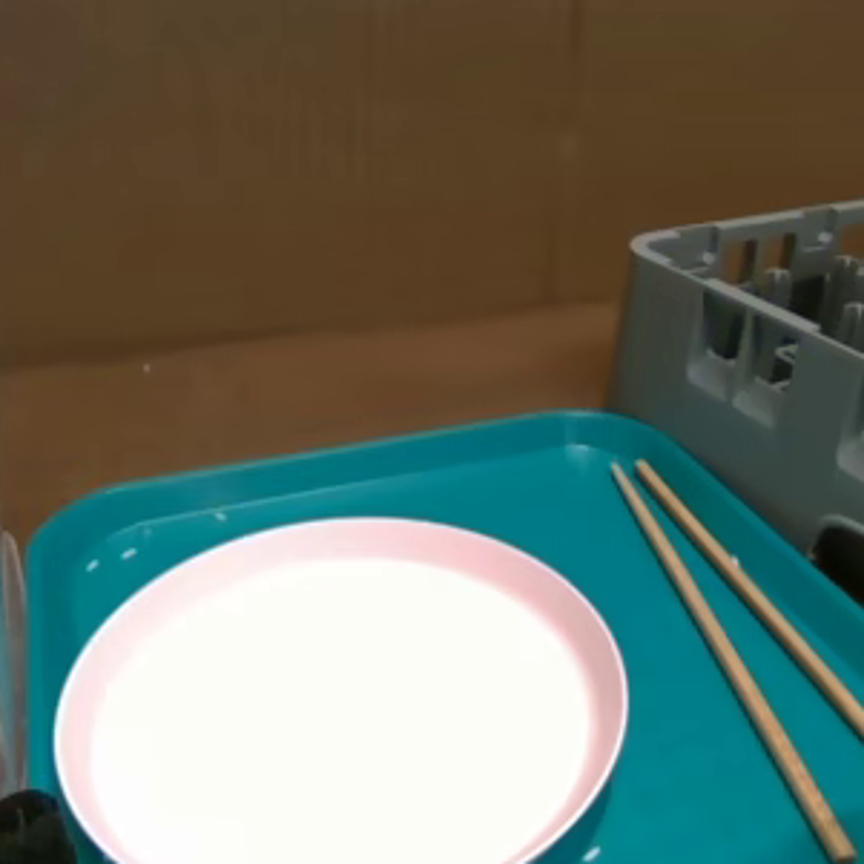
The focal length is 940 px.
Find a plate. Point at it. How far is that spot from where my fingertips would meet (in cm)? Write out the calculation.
Where the fingertips would meet: pixel (513, 844), depth ≈ 9.5 cm
Plate: pixel (343, 716), depth ≈ 32.3 cm
Ahead = object depth - fingertip depth = 32.3 - 9.5 = 22.8 cm
Right of the fingertips ≈ -6.1 cm
Down from the fingertips ≈ 3.6 cm
Distance = √(ahead² + right² + down²) = √(22.8² + (-6.1)² + 3.6²) = 23.9 cm
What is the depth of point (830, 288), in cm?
56.3
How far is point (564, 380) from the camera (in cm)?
57.4
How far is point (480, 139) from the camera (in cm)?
59.0
